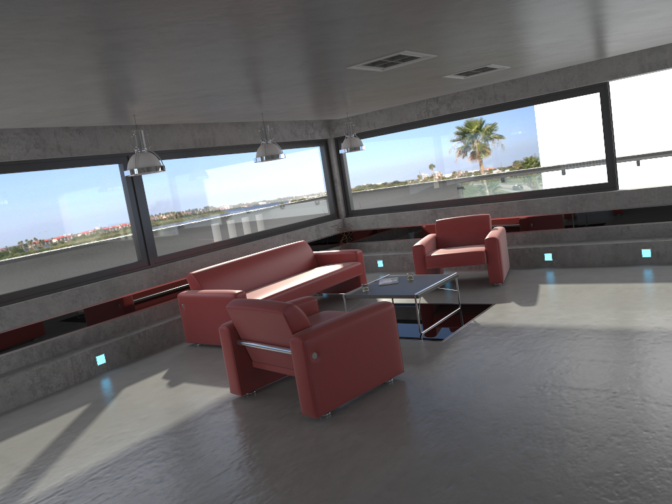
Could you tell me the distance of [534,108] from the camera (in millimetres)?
8656

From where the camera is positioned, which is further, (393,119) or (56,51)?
(393,119)

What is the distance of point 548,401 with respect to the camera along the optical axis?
406cm

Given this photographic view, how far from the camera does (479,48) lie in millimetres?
4909

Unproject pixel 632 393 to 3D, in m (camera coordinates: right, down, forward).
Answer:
(2.03, 0.97, 3.99)

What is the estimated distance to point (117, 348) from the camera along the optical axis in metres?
6.73

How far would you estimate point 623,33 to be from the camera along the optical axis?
5288mm

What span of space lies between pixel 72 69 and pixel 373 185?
743cm

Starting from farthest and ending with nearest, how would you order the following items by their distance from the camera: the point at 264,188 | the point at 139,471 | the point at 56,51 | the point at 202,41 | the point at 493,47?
the point at 264,188
the point at 493,47
the point at 139,471
the point at 202,41
the point at 56,51

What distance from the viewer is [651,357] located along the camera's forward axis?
14.9 feet

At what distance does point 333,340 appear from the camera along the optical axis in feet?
14.4

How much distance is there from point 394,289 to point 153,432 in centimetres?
301

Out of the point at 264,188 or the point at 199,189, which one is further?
the point at 264,188

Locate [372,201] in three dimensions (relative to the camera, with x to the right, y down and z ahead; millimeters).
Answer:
(667, -919, 10651)

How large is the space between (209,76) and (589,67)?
19.1ft

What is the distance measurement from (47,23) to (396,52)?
2644mm

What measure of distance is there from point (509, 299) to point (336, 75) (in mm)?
3473

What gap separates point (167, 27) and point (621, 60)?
22.3 ft

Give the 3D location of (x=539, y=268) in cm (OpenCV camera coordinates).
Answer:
(294, 24, 842)

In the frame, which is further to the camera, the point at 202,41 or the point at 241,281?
the point at 241,281

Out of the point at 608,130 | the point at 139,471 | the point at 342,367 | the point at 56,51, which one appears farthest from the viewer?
the point at 608,130

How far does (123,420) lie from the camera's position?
16.4 feet

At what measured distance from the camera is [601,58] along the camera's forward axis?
680cm
